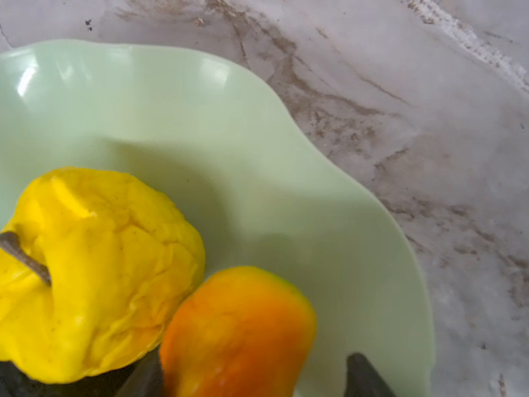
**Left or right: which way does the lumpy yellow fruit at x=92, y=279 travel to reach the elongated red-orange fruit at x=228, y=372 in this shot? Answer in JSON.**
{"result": "right"}

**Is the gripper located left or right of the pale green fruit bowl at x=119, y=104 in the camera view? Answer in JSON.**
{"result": "right"}

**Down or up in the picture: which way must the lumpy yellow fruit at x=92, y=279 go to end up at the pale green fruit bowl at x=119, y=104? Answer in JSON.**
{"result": "up"}

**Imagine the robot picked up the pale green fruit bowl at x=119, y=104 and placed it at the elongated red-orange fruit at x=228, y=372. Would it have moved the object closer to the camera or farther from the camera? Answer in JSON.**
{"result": "closer"}

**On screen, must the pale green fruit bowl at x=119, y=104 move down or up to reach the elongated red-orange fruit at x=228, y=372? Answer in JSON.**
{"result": "down"}

